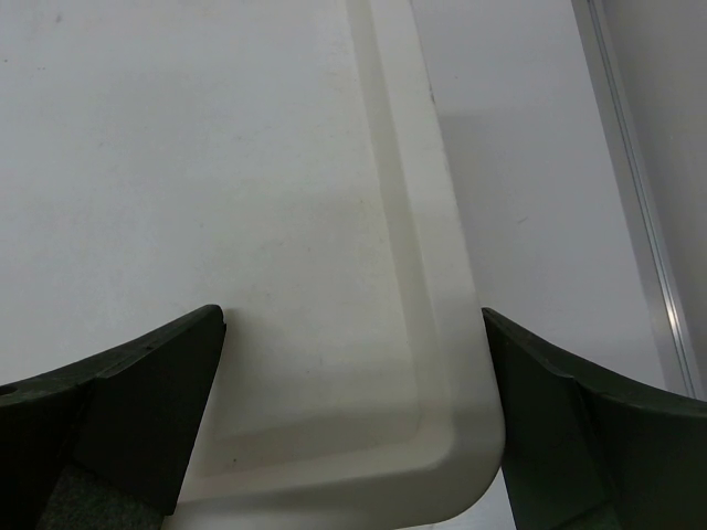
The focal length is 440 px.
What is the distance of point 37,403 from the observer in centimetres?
6.9

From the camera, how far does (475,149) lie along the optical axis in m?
0.450

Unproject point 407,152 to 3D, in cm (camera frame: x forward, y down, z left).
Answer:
(13.7, -3.4, -1.4)

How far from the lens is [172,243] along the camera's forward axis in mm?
158

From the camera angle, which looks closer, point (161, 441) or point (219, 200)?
point (161, 441)

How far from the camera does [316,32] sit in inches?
7.20

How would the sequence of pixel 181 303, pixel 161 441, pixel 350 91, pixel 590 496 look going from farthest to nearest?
pixel 350 91 → pixel 181 303 → pixel 161 441 → pixel 590 496

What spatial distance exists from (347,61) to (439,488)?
16.1 cm

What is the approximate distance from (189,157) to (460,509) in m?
0.150

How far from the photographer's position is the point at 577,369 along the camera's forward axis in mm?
90

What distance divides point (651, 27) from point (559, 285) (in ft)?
1.097

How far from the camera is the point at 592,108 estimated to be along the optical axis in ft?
1.556

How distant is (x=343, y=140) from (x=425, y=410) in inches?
4.15

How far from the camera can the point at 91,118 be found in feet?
0.549

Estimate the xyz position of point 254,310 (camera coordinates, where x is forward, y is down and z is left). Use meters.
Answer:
(0.152, 0.017, 0.038)

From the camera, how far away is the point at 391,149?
147 millimetres

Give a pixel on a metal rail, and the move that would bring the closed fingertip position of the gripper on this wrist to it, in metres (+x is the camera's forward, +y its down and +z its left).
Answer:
(645, 216), offset (0.322, -0.068, -0.316)

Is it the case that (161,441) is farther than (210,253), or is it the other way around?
(210,253)
